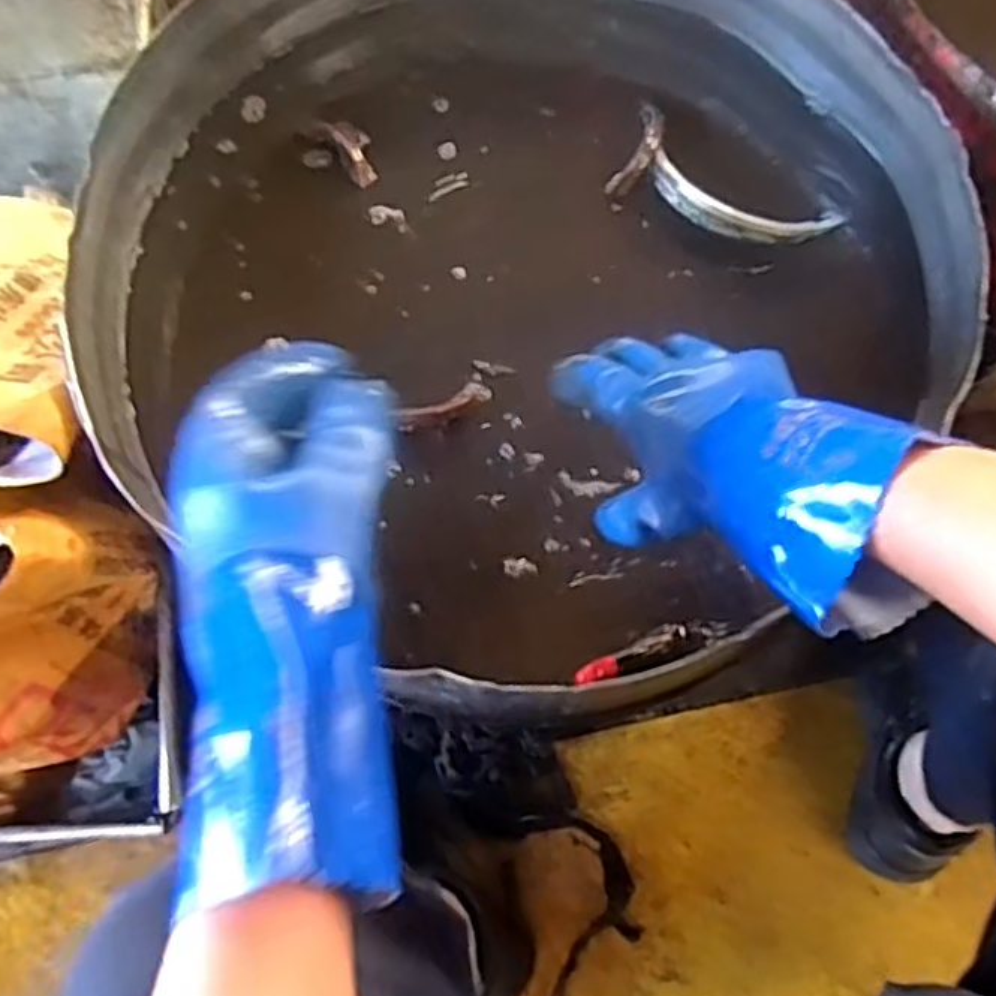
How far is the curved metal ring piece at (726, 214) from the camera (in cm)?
66.2
